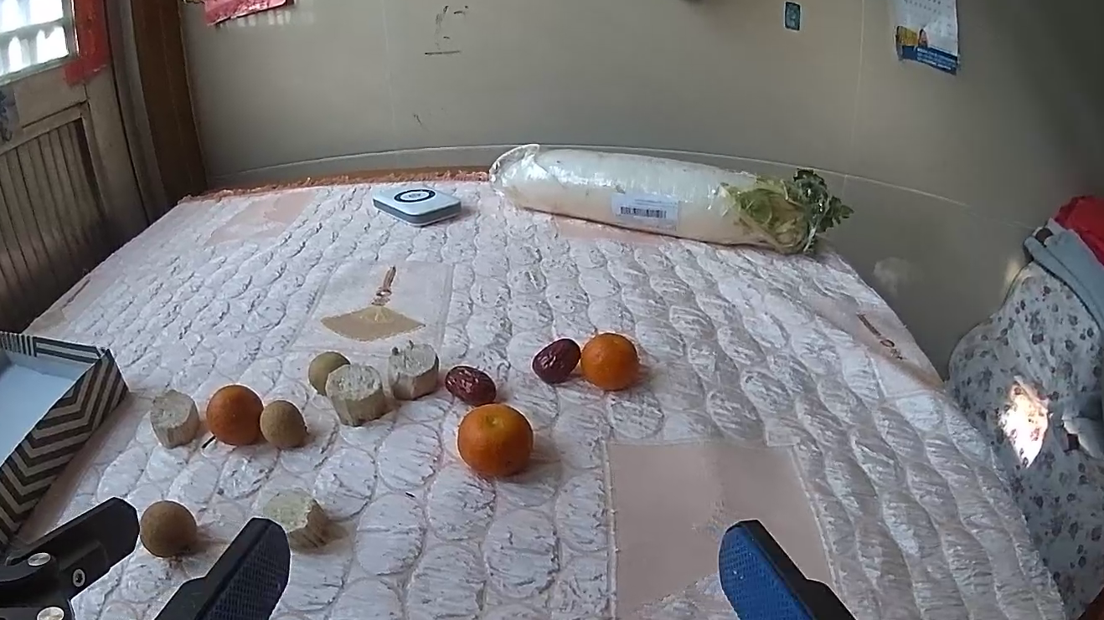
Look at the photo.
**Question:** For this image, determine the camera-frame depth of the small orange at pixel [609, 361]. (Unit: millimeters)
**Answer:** It's roughly 270 millimeters from the lens.

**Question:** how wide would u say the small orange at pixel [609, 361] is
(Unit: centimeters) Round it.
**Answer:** About 3 centimeters.

